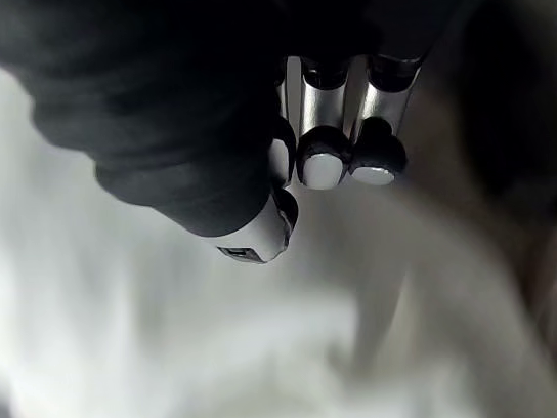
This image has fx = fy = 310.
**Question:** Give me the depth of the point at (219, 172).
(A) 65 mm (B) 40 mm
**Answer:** A

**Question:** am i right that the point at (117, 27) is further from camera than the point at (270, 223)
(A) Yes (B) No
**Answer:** B

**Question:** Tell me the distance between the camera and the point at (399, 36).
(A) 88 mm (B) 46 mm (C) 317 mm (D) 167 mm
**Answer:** A

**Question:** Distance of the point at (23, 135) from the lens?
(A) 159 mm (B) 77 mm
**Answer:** A

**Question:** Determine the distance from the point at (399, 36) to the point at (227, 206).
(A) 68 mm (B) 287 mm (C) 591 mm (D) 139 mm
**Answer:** A

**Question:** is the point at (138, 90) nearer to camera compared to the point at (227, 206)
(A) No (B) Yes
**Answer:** B

